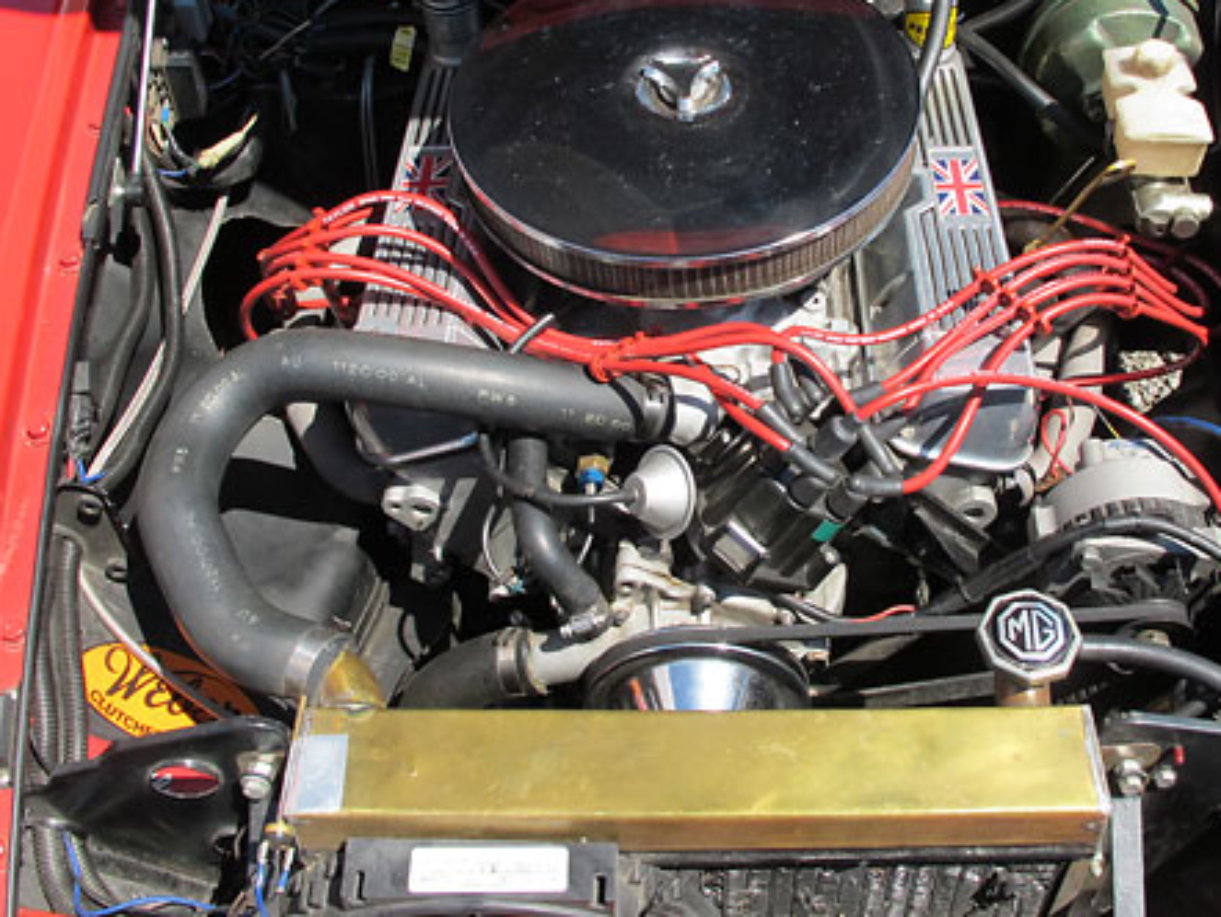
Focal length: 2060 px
Okay, and how long is the brake fluid reservoir at [1156, 109]? Measure in m. Round it. Digits only.
0.1
Is the brake fluid reservoir at [1156, 109] small enough across to fit a 0.03 m opening? Return a boolean.
False
From where this photo was taken, how far away is the air filter housing at [683, 125]? Measure in m. Round it. Digits only.
1.5
Along the viewing direction, how far away is the brake fluid reservoir at [1156, 109]? Measure in m. Round it. Digits only.
1.6
What's the as-the-crow-flies distance from the air filter housing at [683, 125] to the brake fluid reservoir at [1156, 109]? Measure in m. Round it. Digits only.
0.4
